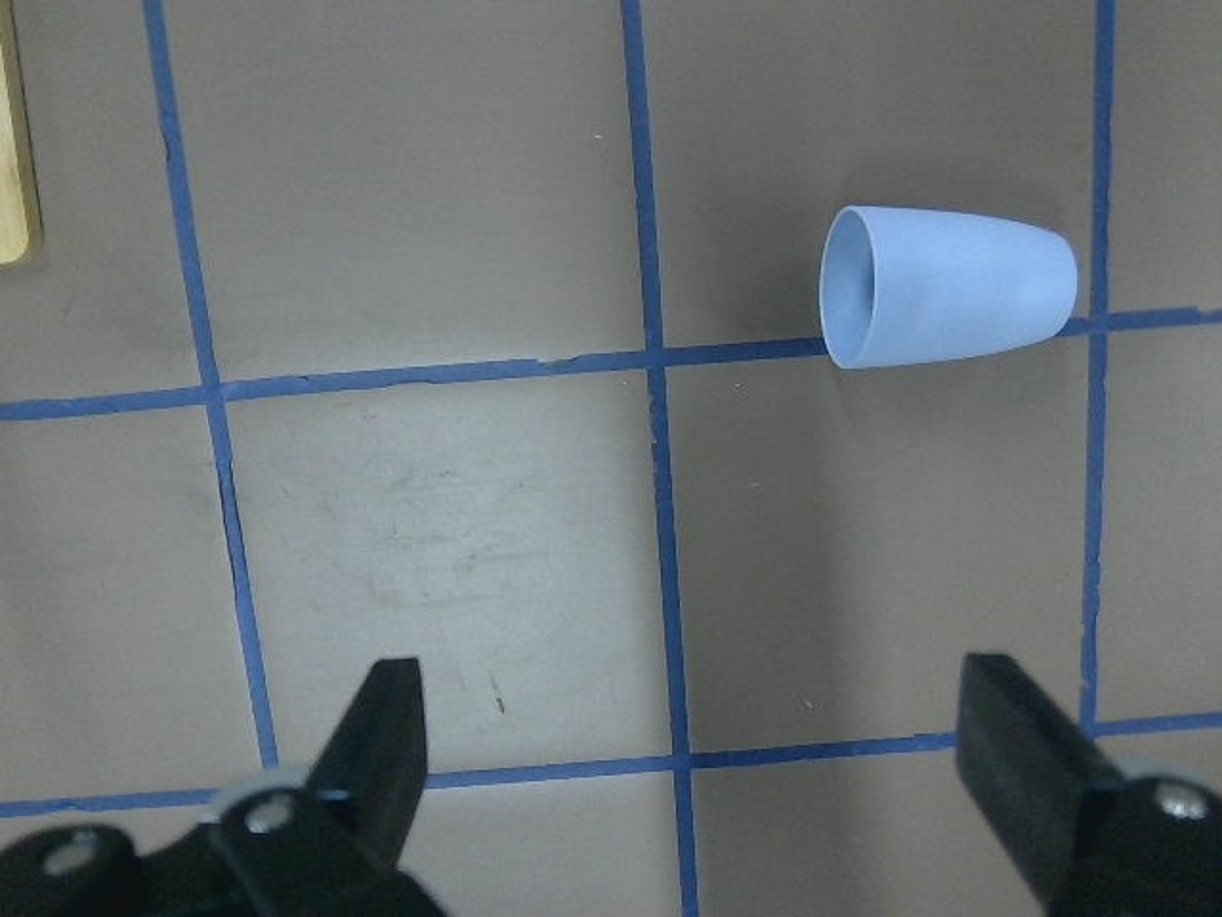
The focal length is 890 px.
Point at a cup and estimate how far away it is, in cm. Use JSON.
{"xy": [919, 285], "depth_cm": 40.3}
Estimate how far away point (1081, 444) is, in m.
0.492
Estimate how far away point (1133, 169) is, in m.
0.466
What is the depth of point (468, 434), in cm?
48.5
